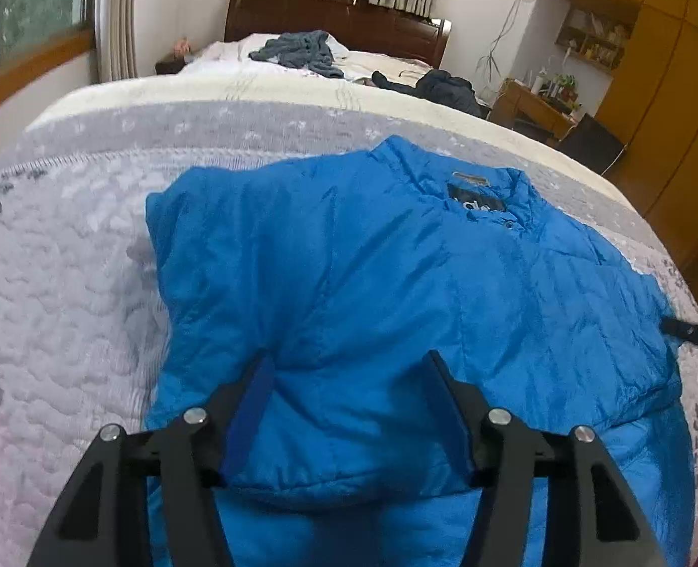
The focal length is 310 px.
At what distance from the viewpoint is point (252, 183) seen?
137 mm

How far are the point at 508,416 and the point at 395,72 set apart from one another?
221.0cm

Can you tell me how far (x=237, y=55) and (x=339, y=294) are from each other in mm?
2114

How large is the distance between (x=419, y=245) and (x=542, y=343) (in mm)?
87

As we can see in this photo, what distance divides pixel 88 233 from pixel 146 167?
8.8cm

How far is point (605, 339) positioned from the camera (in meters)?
0.15

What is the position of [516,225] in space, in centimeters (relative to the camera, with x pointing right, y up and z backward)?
(15.8, 5.5, -25.9)

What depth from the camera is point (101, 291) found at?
0.15 meters

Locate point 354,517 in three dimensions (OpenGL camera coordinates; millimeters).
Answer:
(2, -93, -97)

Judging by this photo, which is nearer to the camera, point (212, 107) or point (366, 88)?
point (212, 107)

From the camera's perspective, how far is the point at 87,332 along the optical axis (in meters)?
0.13

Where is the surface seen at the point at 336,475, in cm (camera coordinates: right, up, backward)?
(-0.4, -7.0, -9.7)

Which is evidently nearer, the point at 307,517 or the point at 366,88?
the point at 307,517

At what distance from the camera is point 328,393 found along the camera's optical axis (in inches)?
4.46

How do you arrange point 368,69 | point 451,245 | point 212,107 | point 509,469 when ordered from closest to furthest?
1. point 509,469
2. point 451,245
3. point 212,107
4. point 368,69

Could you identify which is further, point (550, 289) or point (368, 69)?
point (368, 69)

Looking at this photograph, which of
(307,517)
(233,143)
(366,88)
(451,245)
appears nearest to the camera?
(307,517)

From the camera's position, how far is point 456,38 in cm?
191.4

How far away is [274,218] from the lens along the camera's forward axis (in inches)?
5.15

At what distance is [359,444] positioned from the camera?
0.10 metres

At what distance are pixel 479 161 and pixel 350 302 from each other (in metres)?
0.34

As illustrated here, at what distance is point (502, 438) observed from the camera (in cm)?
6.6

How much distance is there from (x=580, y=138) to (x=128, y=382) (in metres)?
2.21
